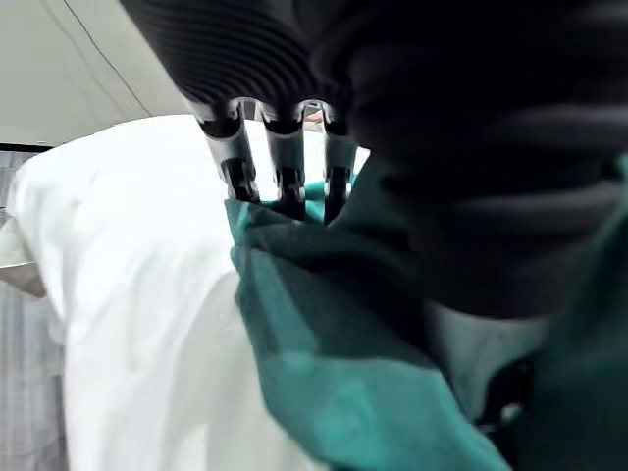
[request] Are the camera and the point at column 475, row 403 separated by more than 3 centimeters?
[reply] Yep.
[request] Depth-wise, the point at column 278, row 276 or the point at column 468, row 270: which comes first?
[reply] point at column 468, row 270
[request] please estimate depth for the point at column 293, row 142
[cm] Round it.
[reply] 11
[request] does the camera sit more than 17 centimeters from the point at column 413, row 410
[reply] Nope.
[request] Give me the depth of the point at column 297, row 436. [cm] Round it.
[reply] 8
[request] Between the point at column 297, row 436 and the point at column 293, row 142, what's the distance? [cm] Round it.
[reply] 10
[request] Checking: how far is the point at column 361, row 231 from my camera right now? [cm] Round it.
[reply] 8
